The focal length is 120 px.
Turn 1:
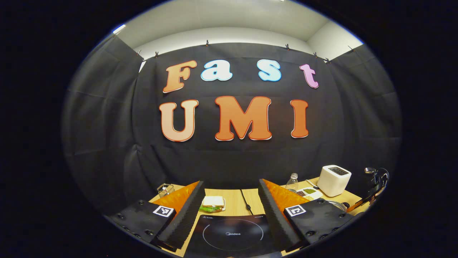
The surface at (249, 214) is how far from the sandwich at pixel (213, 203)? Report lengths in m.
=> About 0.19 meters.
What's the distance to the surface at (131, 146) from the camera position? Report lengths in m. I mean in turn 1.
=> About 0.60 meters.
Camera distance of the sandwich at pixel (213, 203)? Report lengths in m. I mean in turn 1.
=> About 0.44 meters.
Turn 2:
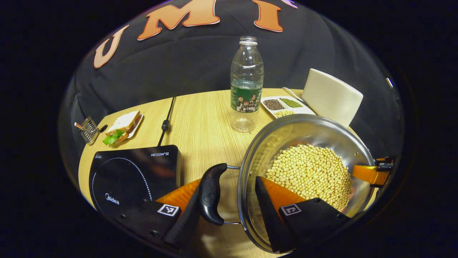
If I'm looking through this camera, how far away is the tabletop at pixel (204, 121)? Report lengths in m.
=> About 0.28 meters.
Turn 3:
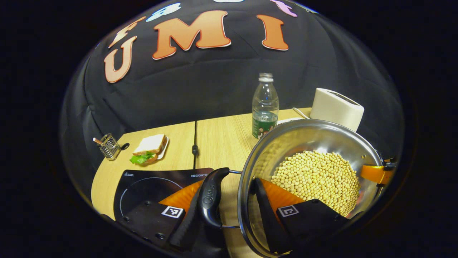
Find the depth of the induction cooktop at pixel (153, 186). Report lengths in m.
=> About 0.16 meters.
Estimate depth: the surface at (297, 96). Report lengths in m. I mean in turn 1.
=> About 0.65 meters.
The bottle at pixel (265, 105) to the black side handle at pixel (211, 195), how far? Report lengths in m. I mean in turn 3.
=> About 0.20 meters.
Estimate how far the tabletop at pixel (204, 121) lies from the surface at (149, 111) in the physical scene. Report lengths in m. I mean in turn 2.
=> About 0.24 meters.
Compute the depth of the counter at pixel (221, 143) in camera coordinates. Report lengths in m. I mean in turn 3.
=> About 0.34 meters.
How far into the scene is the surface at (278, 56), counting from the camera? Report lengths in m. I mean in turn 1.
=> About 0.68 meters.
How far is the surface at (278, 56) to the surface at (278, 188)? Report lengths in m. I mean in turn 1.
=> About 1.00 meters.
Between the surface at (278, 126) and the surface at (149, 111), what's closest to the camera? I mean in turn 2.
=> The surface at (278, 126).
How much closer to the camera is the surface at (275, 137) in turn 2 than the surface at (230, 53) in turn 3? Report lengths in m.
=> 0.21 meters.
